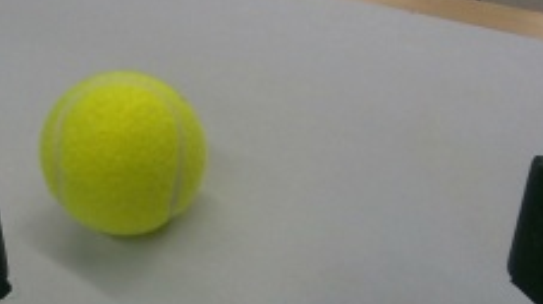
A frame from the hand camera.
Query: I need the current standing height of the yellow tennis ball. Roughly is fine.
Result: 6 cm.
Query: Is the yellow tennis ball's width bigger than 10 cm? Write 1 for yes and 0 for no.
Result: 0
